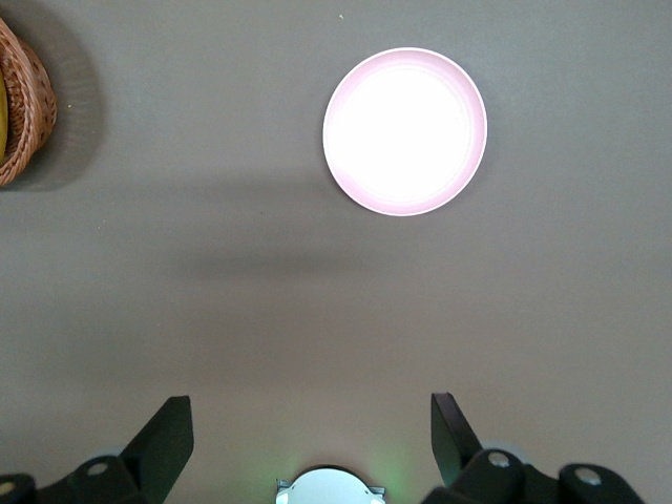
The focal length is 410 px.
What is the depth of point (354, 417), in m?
0.64
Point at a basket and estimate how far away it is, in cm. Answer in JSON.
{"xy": [32, 100], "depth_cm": 46.6}
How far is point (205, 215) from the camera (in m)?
0.56
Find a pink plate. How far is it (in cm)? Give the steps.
Location: (404, 131)
Opposite edges: (405, 48), (405, 214)
Size in pixels = 214 - 48 = 166 px
True size ≈ 19.7 cm
Distance = focal length * true size / size in pixels = 410 * 19.7 / 166 = 48.7 cm
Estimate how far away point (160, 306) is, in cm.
61.2
